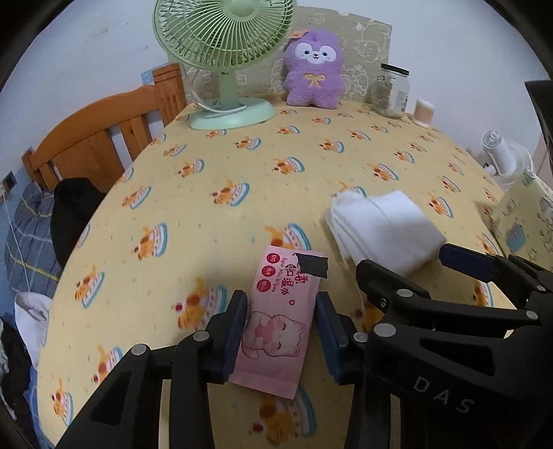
- How much distance lies between the surface at column 414, row 229 and the surface at column 456, row 201, point to point (m)?
- Just about 0.154 m.
- Give the depth of the surface at column 250, row 187 relative to the camera. Give it in m.
- Around 0.206 m.
- Which one is farther, camera-wise: the surface at column 456, row 201 or the surface at column 404, row 320?
- The surface at column 456, row 201, I'd say.
- How far back from the lens is the surface at column 447, row 141 (m)?
- Depth: 0.362 m.
- I'm checking: the surface at column 107, row 149 further than 1.1 m from the camera? Answer yes or no.
- no
- Which is farther away in this picture, the surface at column 414, row 229 or the surface at column 299, row 371?
- The surface at column 414, row 229 sits farther back.
- What's the length of the vector from the surface at column 107, row 149 to the surface at column 299, row 371 (m)?
- Approximately 0.820 m.
